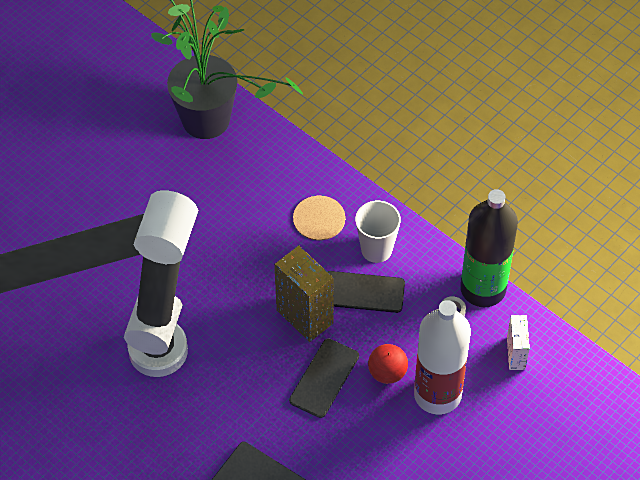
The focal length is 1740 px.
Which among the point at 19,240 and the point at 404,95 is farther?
the point at 404,95

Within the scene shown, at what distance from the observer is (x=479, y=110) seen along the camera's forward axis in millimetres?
4360

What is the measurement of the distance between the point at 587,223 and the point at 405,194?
44.4cm

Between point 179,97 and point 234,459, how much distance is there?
67.9 cm

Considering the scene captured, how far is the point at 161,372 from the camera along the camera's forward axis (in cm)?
318.4

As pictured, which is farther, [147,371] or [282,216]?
[282,216]

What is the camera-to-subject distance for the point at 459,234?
13.658ft

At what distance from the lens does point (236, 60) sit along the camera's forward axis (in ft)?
14.592

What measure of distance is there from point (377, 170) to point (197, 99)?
961mm

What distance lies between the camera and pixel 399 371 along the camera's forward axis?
3147mm

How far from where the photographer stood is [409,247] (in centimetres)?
334.9

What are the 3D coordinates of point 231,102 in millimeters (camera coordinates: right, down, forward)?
(-174, -270, 3414)

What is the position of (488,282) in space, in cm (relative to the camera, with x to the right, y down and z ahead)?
(31.1, 7.8, 320.0)

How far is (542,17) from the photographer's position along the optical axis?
4.519m

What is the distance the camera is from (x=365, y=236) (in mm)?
3243

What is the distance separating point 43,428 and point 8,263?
39.8 centimetres

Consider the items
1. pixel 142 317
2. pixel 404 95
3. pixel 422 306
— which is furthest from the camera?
pixel 404 95

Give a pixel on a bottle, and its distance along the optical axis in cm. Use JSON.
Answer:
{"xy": [441, 359], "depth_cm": 298.1}

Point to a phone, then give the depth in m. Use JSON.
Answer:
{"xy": [324, 378], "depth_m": 3.189}
